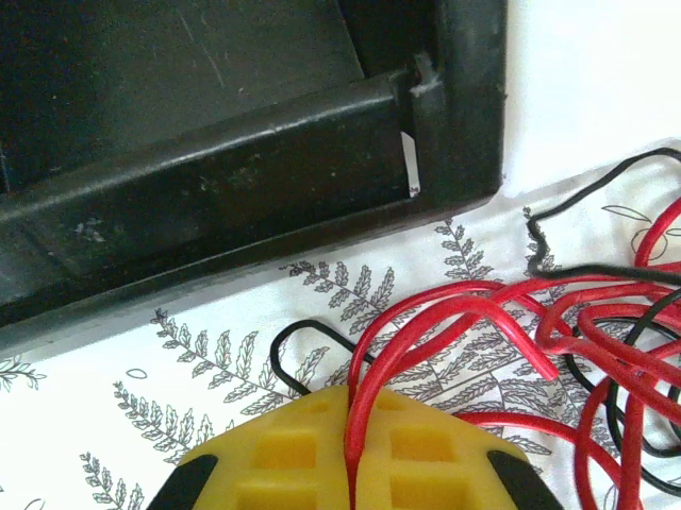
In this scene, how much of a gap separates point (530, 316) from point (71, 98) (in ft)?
0.428

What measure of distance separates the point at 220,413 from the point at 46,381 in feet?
0.148

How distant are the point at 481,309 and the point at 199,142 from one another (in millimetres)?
54

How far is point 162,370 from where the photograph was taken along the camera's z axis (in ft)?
0.332

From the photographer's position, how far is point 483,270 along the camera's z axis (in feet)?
0.332

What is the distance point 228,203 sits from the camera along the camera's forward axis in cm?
7.0

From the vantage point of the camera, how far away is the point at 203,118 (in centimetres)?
10.6

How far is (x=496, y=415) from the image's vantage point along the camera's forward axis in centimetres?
9.5

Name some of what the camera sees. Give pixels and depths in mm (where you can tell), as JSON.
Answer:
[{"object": "open black plastic bin", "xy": [213, 191], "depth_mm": 68}, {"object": "cables", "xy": [596, 330]}, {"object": "floral tablecloth", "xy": [213, 360], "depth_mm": 101}]

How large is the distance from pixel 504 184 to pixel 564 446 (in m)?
0.064

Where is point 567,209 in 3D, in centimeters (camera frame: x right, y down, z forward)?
(5.6, -1.1, 10.2)

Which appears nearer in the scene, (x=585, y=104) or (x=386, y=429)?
(x=386, y=429)

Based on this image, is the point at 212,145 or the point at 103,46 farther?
the point at 103,46

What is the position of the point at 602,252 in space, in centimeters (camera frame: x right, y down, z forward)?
(6.3, -0.1, 10.1)

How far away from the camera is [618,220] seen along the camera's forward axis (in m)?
0.101

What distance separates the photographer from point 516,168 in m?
0.105

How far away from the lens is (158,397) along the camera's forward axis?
100 millimetres
